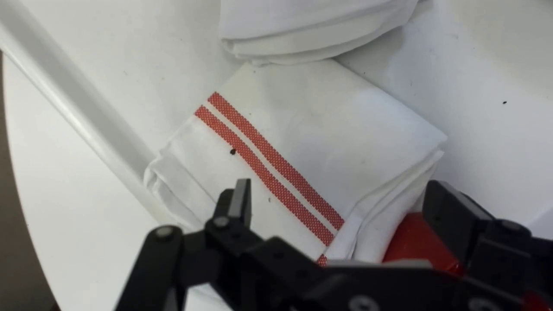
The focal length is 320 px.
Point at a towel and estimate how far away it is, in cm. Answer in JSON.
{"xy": [287, 33], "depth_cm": 19.5}
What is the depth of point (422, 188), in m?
0.246
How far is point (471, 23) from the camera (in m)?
0.249
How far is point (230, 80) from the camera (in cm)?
24.1
